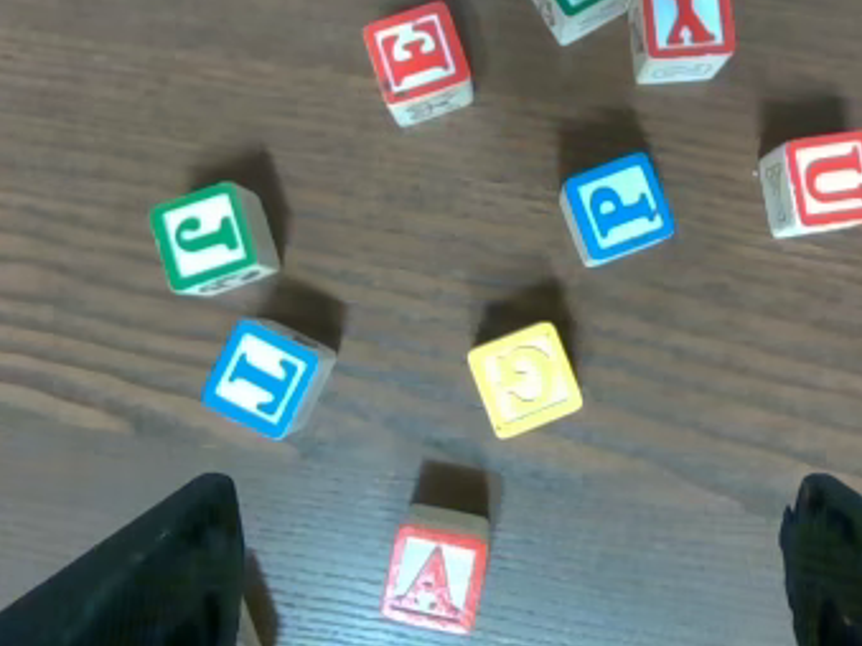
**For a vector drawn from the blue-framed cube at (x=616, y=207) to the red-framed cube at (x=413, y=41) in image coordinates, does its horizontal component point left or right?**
Left

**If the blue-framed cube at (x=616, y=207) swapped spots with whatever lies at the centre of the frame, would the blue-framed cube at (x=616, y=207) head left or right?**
Left

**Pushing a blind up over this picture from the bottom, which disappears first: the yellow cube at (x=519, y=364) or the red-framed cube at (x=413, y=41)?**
The yellow cube

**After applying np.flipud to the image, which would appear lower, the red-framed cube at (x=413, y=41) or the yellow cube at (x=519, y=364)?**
The red-framed cube

